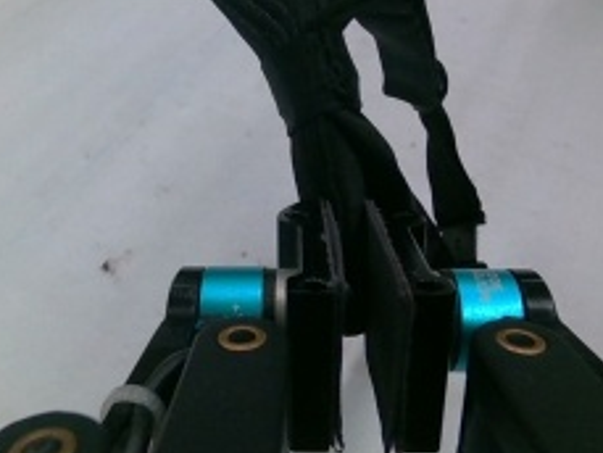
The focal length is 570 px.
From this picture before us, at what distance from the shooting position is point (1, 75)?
268 mm

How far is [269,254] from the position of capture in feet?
0.721

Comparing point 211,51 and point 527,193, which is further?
point 211,51

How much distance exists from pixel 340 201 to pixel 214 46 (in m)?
0.219

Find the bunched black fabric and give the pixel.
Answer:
(312,64)

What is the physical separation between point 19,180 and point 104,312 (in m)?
0.075

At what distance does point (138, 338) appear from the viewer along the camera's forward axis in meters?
0.198

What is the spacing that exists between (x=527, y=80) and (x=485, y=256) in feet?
0.366

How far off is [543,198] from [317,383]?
0.636ft

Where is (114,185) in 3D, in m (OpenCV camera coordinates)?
(-0.078, -0.017, 0.235)

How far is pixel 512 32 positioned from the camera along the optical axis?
30.6 cm

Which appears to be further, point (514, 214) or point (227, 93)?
point (227, 93)

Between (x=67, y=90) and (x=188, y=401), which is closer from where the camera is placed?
(x=188, y=401)

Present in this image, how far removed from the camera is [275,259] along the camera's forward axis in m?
0.218

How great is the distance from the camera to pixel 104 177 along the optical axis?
0.777 ft

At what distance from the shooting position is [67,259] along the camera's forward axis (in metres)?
0.214

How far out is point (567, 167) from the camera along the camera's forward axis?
0.254 metres

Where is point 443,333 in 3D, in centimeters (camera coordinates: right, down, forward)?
(1.9, 1.4, 7.6)
